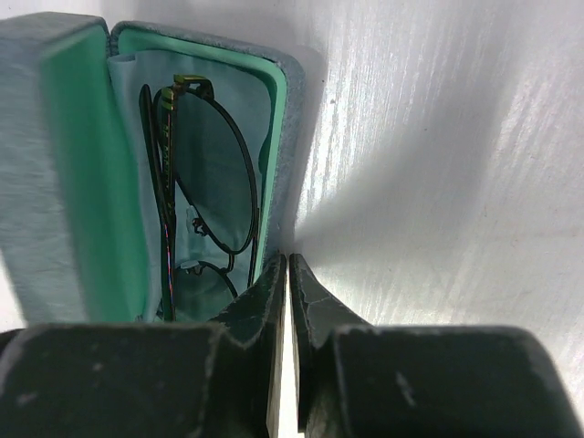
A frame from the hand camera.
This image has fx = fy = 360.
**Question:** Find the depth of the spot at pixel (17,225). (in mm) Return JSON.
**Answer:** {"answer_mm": 106}

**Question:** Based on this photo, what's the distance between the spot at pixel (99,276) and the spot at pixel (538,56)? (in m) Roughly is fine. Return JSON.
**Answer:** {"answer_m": 0.16}

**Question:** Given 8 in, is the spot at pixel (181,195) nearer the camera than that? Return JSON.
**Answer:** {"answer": true}

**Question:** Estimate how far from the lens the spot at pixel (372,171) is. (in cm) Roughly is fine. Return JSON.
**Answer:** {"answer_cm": 12}

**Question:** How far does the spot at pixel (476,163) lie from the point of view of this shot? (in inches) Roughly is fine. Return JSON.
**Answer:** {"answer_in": 4}

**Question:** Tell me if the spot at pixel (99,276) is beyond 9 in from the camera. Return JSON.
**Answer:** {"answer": false}

